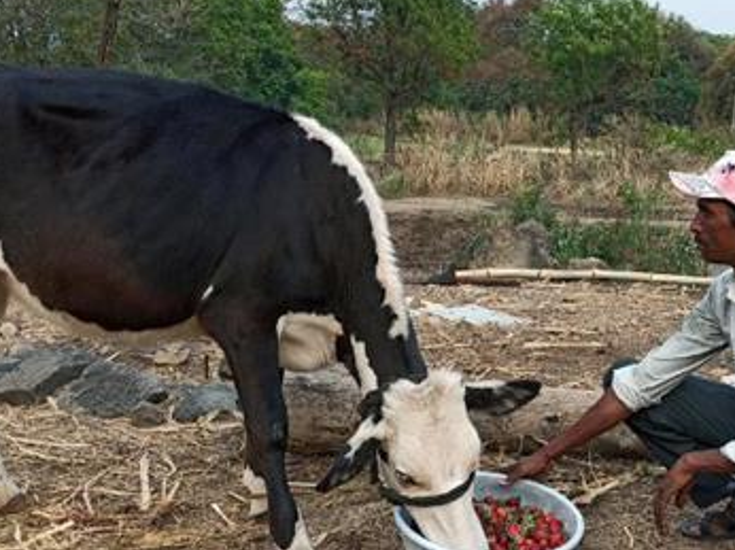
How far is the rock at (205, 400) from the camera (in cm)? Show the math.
Opposite edges: (173, 404), (237, 399)
Physical span ≈ 31.5 cm
Apparent span = sqrt((237 - 173)^2 + (404 - 399)^2) = 64 px
Focal length ≈ 1110 px
Distance from the camera = focal length * physical span / apparent span = 1110 * 31.5 / 64 = 546.3 cm
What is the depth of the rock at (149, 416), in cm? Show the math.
Opposite edges: (130, 415), (168, 415)
Physical span ≈ 18.9 cm
Apparent span = 168 - 130 = 38 px
Distance from the camera = focal length * physical span / apparent span = 1110 * 18.9 / 38 = 552.1 cm
